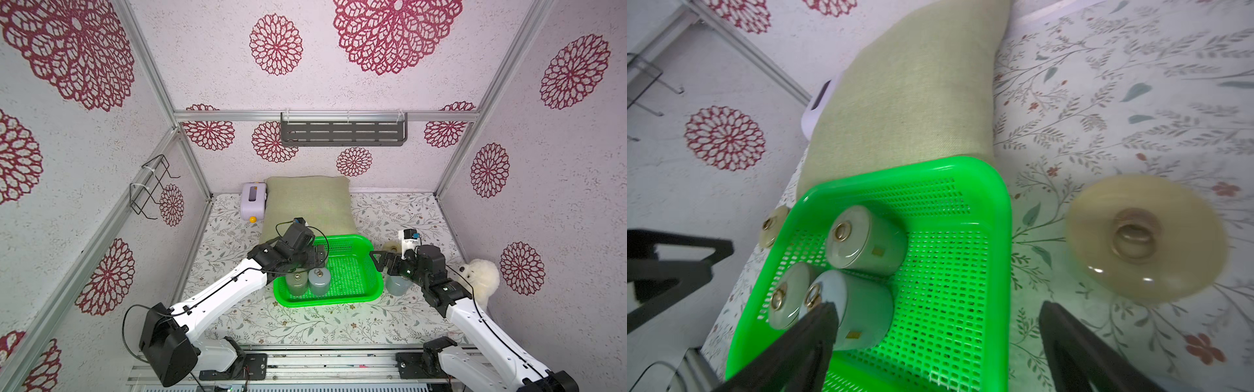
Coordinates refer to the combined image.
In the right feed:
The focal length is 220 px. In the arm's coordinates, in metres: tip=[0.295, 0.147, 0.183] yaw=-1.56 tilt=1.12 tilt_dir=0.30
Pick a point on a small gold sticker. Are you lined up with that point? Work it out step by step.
Small gold sticker: pixel (877, 251)
Where the gripper would land if lowered vertically: (997, 328)
Gap right in the picture ~ -0.158 m
Gap up in the picture ~ 0.086 m
Picture right, in the arm's axes = (cos(yaw), sin(yaw)) = (cos(-1.56), sin(-1.56)) = (0.011, -1.000)
Picture up, in the arm's axes = (-sin(yaw), cos(yaw)) = (1.000, 0.011)
Move = gap right * picture right + gap up * picture up = -0.158 * (0.011, -1.000) + 0.086 * (1.000, 0.011) = (0.084, 0.159) m
Goal = tip + move = (0.295, 0.147) + (0.084, 0.159) = (0.379, 0.306) m
Distance to move = sqrt(0.084**2 + 0.159**2) = 0.180 m
Lined up (within 0.02 m)? 0.180 >= 0.02, so no
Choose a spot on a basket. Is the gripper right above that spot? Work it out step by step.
Basket: pixel (965, 169)
Where the gripper would land if lowered vertically: (997, 328)
Gap right in the picture ~ -0.015 m
Gap up in the picture ~ 0.135 m
Picture right, in the arm's axes = (cos(yaw), sin(yaw)) = (cos(-1.56), sin(-1.56)) = (0.011, -1.000)
Picture up, in the arm's axes = (-sin(yaw), cos(yaw)) = (1.000, 0.011)
Move = gap right * picture right + gap up * picture up = -0.015 * (0.011, -1.000) + 0.135 * (1.000, 0.011) = (0.135, 0.016) m
Goal = tip + move = (0.295, 0.147) + (0.135, 0.016) = (0.430, 0.163) m
Distance to move = sqrt(0.135**2 + 0.016**2) = 0.136 m
Lined up (within 0.02 m)? 0.136 >= 0.02, so no
